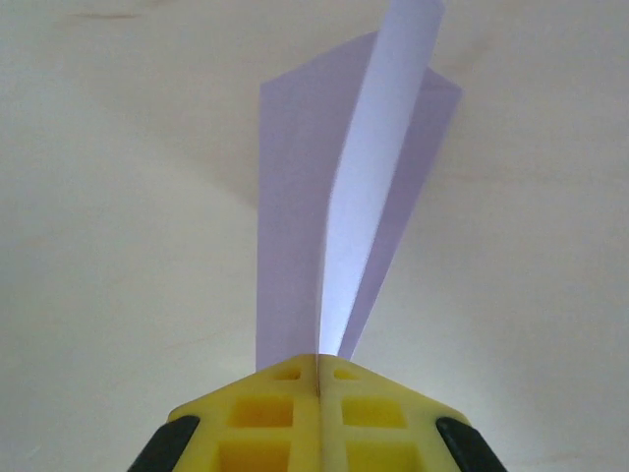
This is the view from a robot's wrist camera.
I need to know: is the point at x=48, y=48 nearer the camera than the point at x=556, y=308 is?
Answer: No
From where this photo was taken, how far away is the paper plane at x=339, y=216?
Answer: 172 millimetres
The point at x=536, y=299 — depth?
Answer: 162 millimetres
